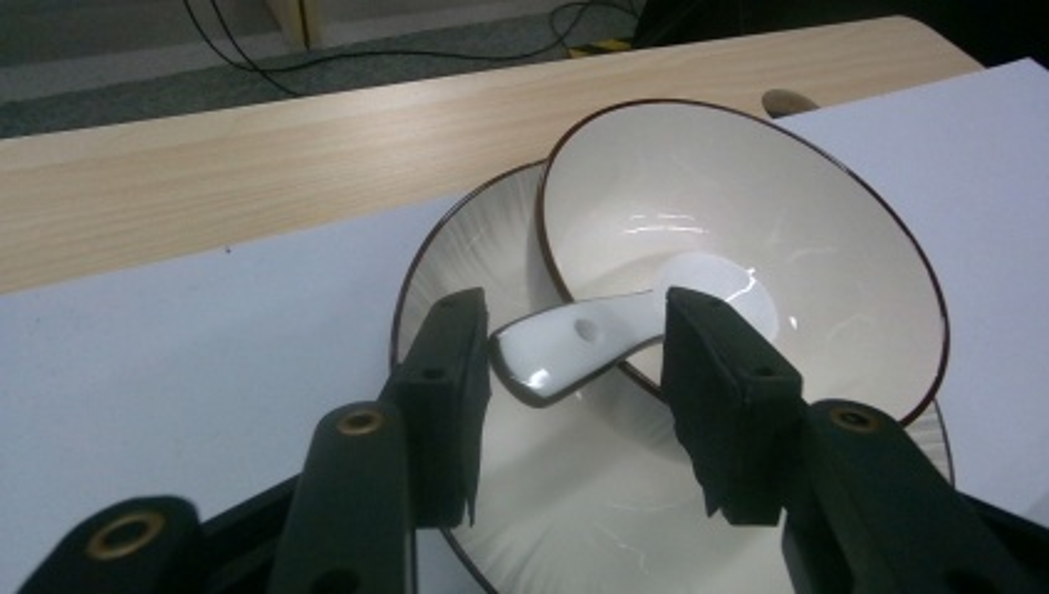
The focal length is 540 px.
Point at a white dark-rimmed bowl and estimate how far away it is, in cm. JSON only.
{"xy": [679, 179], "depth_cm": 18.2}
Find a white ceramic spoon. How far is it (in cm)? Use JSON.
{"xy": [570, 340], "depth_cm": 9.5}
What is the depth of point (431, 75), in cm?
133.9
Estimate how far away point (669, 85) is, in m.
0.347
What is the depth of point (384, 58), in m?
1.340
